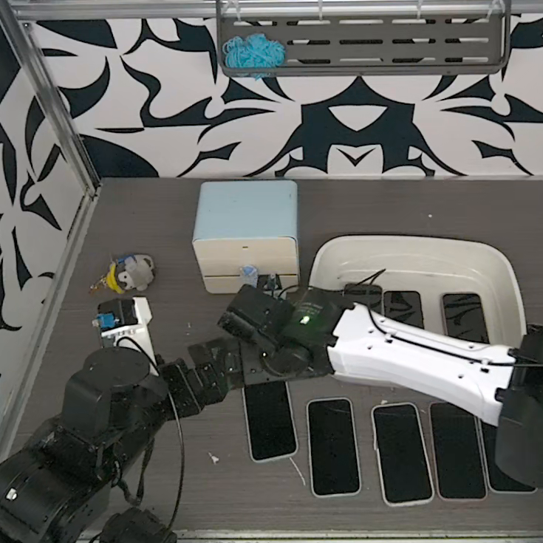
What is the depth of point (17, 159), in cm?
100.0
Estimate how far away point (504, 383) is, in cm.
50.6
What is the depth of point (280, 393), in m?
0.907
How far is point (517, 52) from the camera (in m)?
1.035
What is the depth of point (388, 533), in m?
0.803
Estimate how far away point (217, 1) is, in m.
0.908
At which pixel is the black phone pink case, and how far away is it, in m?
(331, 421), 0.885 m
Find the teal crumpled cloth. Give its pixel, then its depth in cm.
(255, 53), 92.2 cm
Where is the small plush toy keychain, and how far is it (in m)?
(132, 273), 1.014 m
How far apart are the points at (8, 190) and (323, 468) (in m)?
0.710
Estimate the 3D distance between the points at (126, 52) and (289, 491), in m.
0.803
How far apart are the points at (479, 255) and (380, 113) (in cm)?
35.2
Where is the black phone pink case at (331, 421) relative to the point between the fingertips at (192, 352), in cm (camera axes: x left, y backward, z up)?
-17.5, -18.6, -14.7
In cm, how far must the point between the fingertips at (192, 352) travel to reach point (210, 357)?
10.3
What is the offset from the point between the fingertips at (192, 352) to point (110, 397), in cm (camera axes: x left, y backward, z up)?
1.4, 22.8, 1.0
